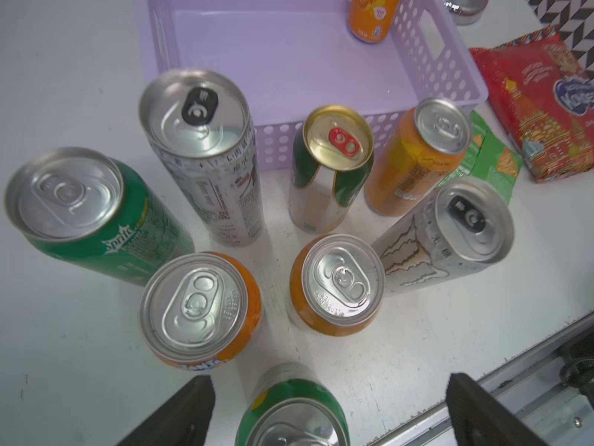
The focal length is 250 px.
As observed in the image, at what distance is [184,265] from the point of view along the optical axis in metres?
0.14

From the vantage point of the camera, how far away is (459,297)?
0.28m

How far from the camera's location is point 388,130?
0.28 metres

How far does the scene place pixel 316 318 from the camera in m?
0.15

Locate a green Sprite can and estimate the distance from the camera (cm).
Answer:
[67,204], 14.7 cm

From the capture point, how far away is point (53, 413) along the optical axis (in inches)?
8.14

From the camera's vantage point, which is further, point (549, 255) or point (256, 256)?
point (549, 255)

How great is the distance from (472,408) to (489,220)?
116mm

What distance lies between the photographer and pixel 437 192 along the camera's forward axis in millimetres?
149

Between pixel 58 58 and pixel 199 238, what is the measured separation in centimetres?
25.5

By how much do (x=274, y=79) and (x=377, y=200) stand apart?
20.7cm

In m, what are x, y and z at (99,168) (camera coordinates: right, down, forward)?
(-0.114, -0.029, 0.158)

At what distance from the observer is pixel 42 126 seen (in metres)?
0.29

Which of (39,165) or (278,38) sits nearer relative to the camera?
(39,165)

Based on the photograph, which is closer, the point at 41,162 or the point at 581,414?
the point at 41,162

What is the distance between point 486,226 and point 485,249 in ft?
0.05

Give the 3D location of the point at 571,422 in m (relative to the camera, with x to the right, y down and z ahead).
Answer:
(0.307, 0.208, 0.240)

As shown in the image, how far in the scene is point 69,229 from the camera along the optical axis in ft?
0.47
